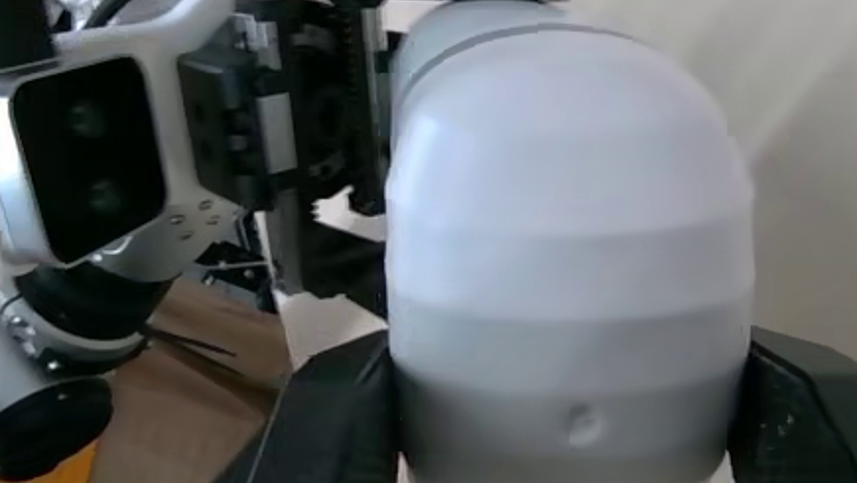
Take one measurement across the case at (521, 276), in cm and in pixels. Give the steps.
Physical span ≈ 4.0 cm
Edges: (389, 276), (753, 276)
Span in the image = 753 − 389 = 364 px
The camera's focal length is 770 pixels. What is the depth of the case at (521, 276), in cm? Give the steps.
Depth = focal length × physical span ÷ span in the image = 770 × 4.0 ÷ 364 = 8.5 cm
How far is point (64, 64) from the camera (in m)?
0.162
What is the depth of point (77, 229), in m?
0.167
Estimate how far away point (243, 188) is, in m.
0.187
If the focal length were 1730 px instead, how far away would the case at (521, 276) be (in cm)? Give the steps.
Depth = focal length × physical span ÷ span in the image = 1730 × 4.0 ÷ 364 = 19.0 cm
